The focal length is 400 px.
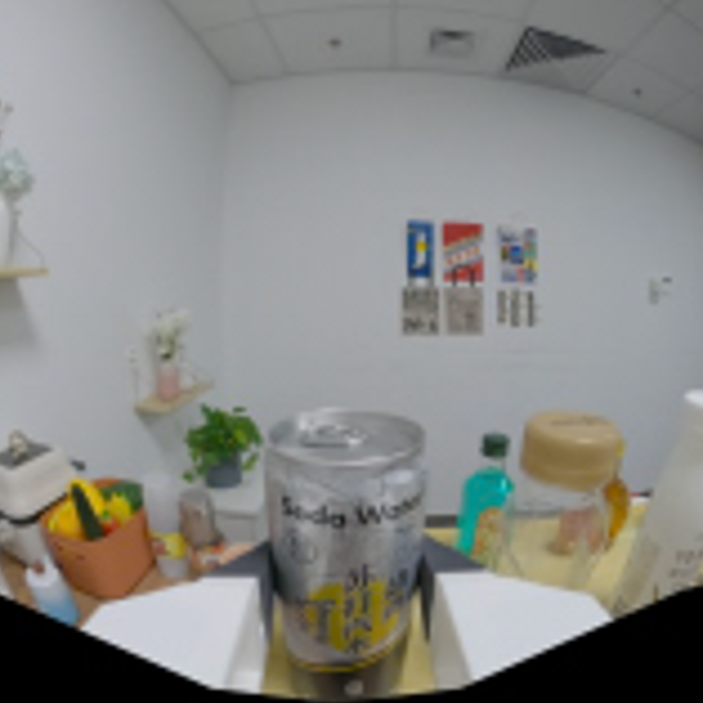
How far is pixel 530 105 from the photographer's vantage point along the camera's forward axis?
172.5cm

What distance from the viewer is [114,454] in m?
1.061

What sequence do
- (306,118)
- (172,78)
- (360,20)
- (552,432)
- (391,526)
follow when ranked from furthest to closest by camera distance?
(306,118)
(360,20)
(172,78)
(552,432)
(391,526)

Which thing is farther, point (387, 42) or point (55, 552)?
point (387, 42)

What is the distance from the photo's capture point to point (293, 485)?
0.091 m

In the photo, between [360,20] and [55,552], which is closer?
[55,552]

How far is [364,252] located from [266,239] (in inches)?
20.19

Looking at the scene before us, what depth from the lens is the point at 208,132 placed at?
5.365 ft

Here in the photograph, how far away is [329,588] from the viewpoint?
9.0 centimetres

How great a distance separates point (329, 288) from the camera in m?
1.940

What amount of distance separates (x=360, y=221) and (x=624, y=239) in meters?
1.542

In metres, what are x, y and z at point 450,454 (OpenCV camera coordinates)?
(0.531, 0.551, 2.005)

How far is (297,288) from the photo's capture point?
1.952 meters

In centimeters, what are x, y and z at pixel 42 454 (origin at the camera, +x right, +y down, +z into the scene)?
(-60.0, 20.3, 56.5)

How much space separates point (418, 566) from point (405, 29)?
2042mm

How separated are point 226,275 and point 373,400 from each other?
3.337 ft

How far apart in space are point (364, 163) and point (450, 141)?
1.551 feet

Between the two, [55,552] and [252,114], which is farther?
[252,114]

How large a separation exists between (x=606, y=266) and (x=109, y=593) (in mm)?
2451

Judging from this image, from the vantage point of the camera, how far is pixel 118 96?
90.2 cm

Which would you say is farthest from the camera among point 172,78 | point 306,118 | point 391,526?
point 306,118

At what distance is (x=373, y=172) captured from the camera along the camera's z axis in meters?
1.847

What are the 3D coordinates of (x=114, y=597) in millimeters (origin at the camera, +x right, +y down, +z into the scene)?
(-419, 444, 495)
